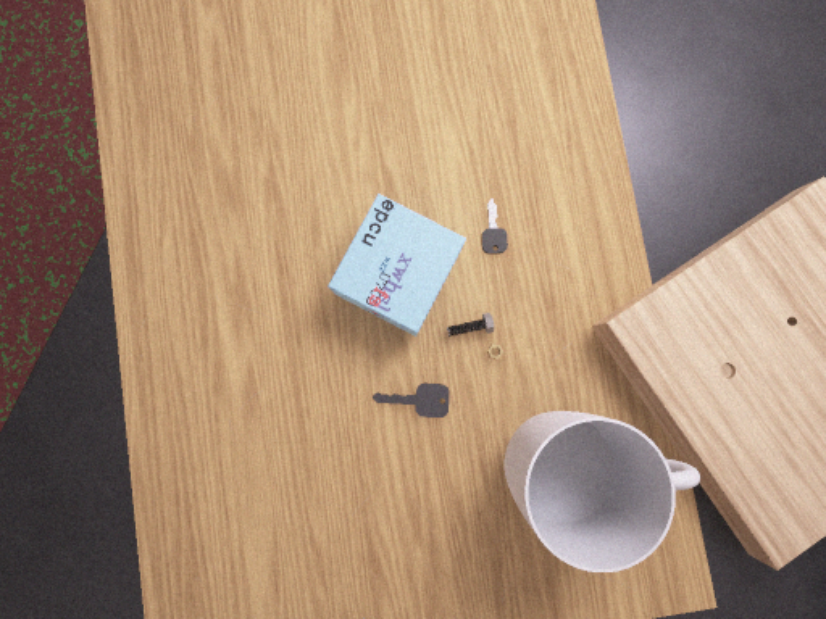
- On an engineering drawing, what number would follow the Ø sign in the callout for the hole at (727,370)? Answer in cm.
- roughly 1 centimetre
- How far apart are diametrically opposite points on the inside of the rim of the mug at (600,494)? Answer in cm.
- roughly 8 centimetres
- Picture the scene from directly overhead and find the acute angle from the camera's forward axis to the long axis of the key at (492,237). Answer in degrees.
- roughly 8 deg
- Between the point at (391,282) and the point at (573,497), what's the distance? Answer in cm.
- roughly 19 centimetres
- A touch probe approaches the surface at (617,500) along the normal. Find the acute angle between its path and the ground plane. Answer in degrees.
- roughly 4 deg
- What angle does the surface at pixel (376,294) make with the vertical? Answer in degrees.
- roughly 90 deg
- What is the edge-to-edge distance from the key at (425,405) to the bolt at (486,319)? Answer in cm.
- roughly 3 centimetres
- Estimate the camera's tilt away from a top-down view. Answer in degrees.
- roughly 6 deg
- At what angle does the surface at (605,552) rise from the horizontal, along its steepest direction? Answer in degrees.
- roughly 89 deg
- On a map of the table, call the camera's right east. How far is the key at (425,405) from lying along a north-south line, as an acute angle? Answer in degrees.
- roughly 88 deg
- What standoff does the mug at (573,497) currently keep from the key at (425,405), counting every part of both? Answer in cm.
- roughly 5 centimetres
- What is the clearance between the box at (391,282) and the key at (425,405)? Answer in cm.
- roughly 3 centimetres
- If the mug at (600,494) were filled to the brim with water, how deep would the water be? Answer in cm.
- roughly 8 centimetres
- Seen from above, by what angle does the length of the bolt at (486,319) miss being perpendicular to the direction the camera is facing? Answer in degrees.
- roughly 12 deg
